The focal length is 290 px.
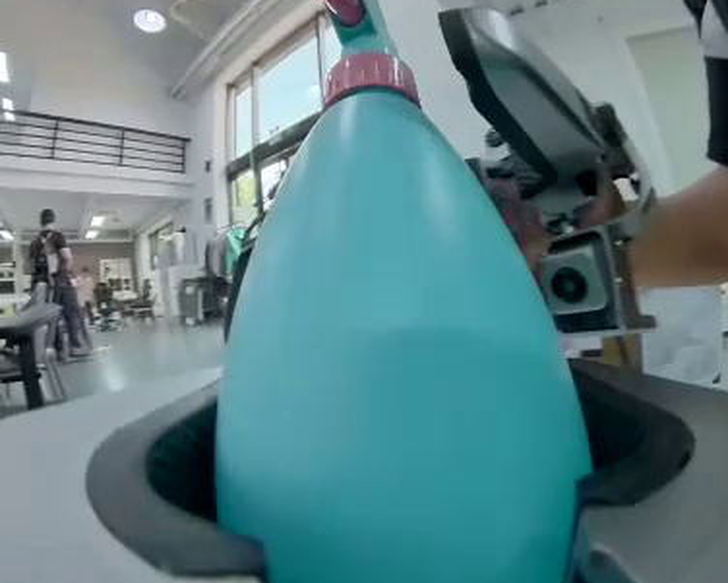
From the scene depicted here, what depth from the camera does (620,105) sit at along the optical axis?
1405 mm

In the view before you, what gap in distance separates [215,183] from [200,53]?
2395mm

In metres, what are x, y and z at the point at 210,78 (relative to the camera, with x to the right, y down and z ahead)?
(-3.142, -3.889, 4.411)

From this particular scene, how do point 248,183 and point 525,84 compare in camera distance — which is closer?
point 525,84

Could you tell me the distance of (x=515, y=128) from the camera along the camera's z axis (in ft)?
0.239

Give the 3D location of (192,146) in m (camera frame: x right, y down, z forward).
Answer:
(-3.564, -2.737, 5.068)

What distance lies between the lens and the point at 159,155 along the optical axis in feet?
15.784

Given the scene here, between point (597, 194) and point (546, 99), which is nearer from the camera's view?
point (546, 99)

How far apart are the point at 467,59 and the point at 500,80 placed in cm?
1.1

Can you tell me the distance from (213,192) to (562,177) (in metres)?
5.681

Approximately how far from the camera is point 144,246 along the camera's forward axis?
20.981ft

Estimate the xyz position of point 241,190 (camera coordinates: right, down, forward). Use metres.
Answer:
(-2.197, -1.678, 4.783)

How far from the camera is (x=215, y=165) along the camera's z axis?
15.339 feet

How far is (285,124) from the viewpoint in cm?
391.8

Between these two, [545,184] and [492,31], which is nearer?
[492,31]

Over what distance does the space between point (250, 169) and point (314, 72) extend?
1926 millimetres

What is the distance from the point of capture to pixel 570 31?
4.522ft

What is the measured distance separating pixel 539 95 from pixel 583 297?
9.7 centimetres

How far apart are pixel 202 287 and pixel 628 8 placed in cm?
655.4

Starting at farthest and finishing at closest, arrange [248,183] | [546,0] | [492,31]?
[248,183] > [546,0] > [492,31]

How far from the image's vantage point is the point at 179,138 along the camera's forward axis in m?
5.008

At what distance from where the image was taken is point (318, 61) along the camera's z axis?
10.923ft

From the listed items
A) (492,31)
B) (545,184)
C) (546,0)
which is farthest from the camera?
(546,0)
